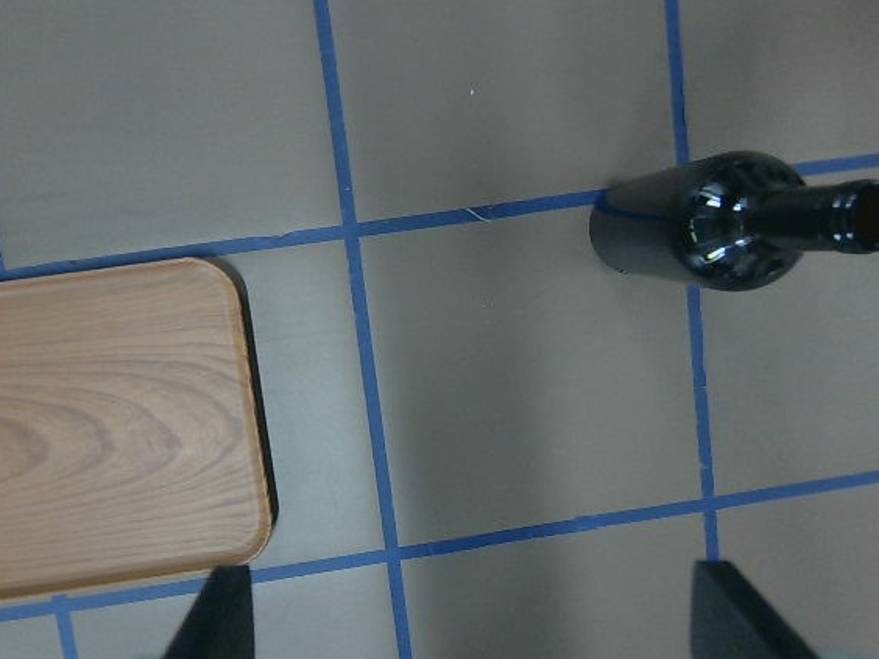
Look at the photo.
The bottle: lateral and vertical shift needed to align the TCP? Measure in cm. Digits only. Use signs: + is left and down.
Answer: -14.0, -8.4
Would a 40 cm advance of the TCP along its approach vector fall short of the bottle?
Answer: no
